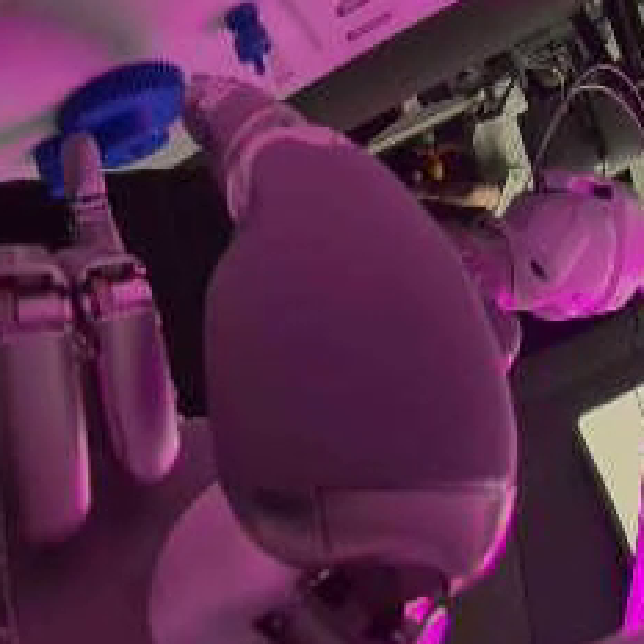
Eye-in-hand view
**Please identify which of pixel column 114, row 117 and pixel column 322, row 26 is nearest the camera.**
pixel column 114, row 117

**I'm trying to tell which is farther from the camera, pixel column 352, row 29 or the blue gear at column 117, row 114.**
pixel column 352, row 29

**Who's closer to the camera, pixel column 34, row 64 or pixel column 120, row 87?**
pixel column 34, row 64

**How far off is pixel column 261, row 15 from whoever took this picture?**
about 12.5 centimetres

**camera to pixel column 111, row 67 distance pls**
about 10.5 centimetres

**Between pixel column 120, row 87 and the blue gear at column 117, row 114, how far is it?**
about 1.3 centimetres

